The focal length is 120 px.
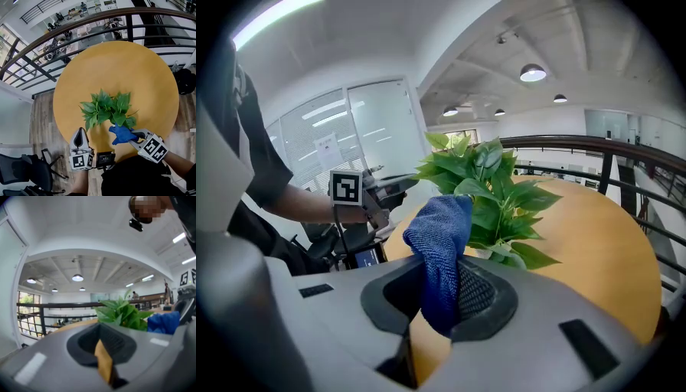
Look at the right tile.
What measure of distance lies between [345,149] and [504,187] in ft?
6.443

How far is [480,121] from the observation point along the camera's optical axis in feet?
18.013

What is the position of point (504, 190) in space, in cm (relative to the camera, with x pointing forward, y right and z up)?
(19.6, 11.4, 1.2)

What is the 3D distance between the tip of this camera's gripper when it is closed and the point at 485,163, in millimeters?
181

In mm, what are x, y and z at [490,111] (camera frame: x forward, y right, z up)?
(4704, 2405, 4212)

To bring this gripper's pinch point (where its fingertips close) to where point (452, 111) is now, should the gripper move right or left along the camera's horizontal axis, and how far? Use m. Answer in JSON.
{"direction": "right", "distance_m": 0.388}

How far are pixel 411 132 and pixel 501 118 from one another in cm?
627.4

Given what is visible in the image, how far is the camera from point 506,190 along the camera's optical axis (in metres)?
0.195

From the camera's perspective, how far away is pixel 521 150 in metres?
5.558

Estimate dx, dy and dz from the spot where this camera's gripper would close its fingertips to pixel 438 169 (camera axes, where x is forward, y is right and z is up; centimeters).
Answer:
(10.6, 0.1, 10.4)

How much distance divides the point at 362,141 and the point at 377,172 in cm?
54.0

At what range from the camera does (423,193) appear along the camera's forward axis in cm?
213.5

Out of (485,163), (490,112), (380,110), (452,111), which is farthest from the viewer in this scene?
(490,112)

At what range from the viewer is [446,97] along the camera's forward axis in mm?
3810

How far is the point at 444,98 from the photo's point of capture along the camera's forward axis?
3.883 metres

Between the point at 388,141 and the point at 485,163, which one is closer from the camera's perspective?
the point at 485,163

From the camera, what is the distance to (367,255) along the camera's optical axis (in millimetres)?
234

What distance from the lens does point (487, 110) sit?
15.022 feet

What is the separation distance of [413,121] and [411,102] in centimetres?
34.5

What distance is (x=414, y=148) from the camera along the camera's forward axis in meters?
1.831

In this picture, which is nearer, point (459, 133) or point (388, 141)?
point (388, 141)

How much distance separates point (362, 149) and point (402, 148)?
2.029ft

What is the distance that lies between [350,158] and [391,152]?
0.630 m

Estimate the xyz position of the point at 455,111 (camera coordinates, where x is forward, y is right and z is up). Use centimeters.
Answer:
(340.8, 48.9, 290.9)

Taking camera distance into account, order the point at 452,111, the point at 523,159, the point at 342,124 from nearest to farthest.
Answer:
the point at 342,124
the point at 452,111
the point at 523,159

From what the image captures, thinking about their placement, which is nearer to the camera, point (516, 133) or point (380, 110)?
point (380, 110)
